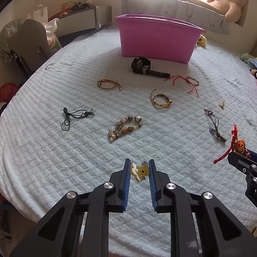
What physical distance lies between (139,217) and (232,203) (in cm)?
20.3

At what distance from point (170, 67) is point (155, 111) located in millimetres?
249

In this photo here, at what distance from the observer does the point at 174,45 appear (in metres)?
0.381

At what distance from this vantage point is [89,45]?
0.601m

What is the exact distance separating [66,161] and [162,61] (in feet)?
1.615

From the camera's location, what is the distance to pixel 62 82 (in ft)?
1.246

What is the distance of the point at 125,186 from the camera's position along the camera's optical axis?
0.245ft

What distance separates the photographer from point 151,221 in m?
0.158

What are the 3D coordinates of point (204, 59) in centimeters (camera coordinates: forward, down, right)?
(50.0, -39.1, 41.1)

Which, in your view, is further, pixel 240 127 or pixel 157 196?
pixel 240 127

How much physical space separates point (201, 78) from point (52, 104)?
0.527 m

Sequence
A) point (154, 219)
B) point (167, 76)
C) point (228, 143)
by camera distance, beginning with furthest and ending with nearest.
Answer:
point (167, 76), point (228, 143), point (154, 219)

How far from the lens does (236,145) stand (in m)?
0.119

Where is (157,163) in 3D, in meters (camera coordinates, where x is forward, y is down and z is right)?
(0.217, 0.065, 0.053)

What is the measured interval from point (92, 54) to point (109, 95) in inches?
13.81

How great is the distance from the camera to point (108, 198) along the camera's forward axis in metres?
0.065

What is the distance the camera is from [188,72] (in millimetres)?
399

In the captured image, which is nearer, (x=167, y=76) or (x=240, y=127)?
(x=240, y=127)

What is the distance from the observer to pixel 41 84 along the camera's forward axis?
39.6cm

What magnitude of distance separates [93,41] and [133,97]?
64.3 cm

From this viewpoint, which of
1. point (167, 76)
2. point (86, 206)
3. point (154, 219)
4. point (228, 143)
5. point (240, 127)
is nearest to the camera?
point (86, 206)

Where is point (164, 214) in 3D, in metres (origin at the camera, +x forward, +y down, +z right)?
(0.163, 0.145, 0.058)

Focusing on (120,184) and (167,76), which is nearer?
(120,184)
